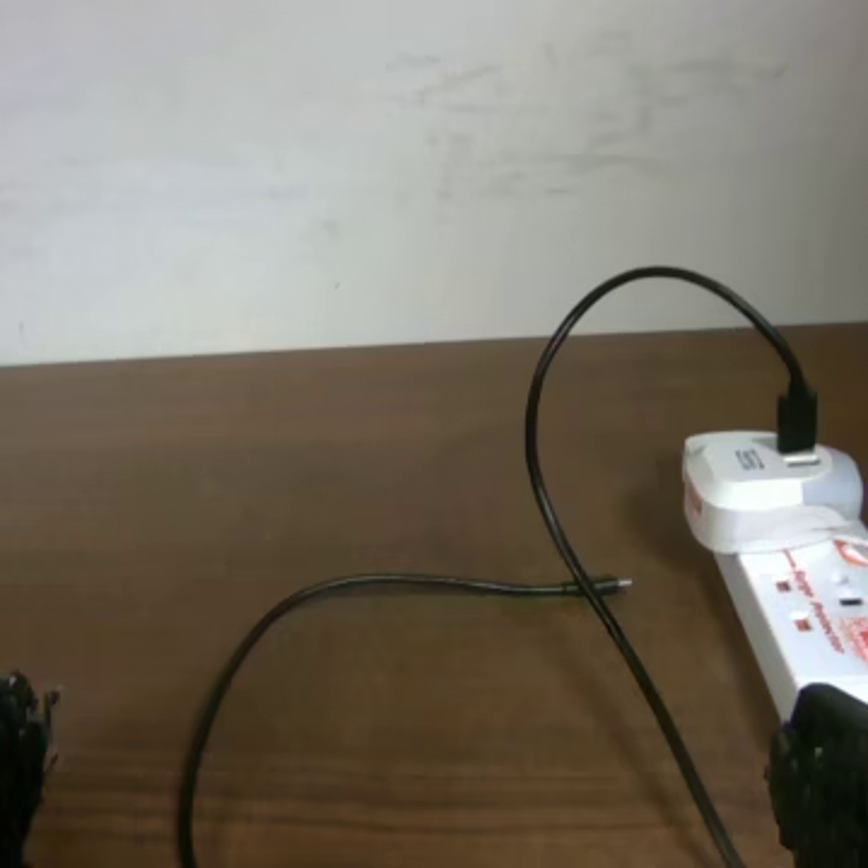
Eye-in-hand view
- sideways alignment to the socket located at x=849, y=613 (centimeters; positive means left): -16.6
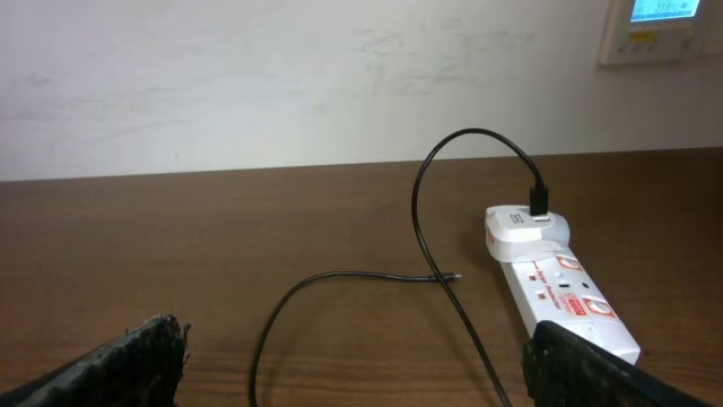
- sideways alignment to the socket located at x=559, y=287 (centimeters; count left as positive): -16.6
